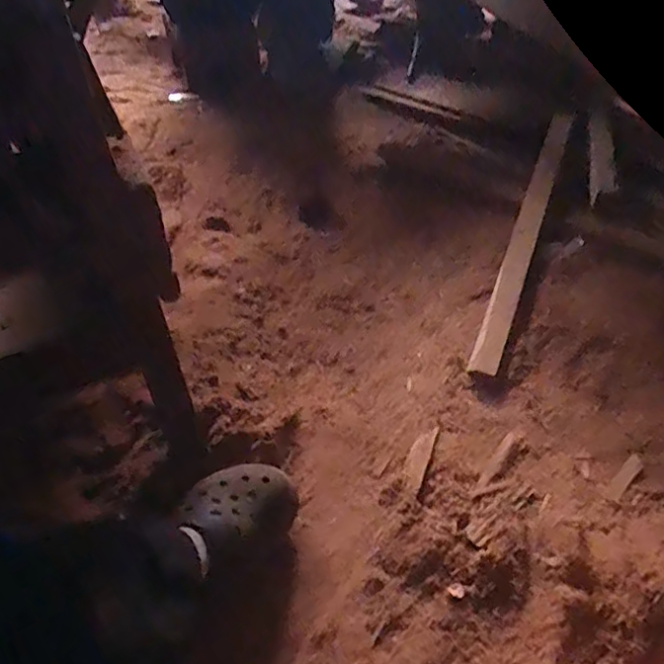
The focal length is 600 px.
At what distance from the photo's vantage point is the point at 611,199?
3.424 ft

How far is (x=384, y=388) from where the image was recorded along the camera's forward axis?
797 millimetres

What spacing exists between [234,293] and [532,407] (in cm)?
45.3

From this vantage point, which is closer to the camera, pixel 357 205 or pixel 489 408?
pixel 489 408

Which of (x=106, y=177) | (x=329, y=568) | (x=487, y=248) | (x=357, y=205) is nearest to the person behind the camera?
(x=106, y=177)

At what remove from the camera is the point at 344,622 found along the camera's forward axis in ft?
1.890

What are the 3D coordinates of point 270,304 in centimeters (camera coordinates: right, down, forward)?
(-9.3, -4.1, 90.8)

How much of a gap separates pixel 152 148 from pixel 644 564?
1154 mm

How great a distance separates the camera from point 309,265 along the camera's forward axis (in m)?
0.987

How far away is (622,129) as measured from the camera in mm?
1174

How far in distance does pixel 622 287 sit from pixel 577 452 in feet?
1.001

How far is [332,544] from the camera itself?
645mm

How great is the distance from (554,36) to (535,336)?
0.918m

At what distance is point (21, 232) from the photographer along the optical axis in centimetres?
60.8

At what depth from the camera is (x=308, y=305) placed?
0.922 m

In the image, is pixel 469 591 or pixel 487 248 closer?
pixel 469 591

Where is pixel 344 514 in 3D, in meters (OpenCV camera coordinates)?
(0.014, 0.201, 0.665)

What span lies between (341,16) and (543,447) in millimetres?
1735

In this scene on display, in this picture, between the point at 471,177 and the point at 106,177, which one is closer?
the point at 106,177

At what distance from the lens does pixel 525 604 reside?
1.905 ft

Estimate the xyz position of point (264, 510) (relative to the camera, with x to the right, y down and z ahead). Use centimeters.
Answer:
(-6.7, 17.7, 59.9)

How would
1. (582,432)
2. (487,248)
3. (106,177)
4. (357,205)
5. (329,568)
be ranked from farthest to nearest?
1. (357,205)
2. (487,248)
3. (582,432)
4. (329,568)
5. (106,177)

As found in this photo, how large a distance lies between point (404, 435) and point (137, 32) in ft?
6.626
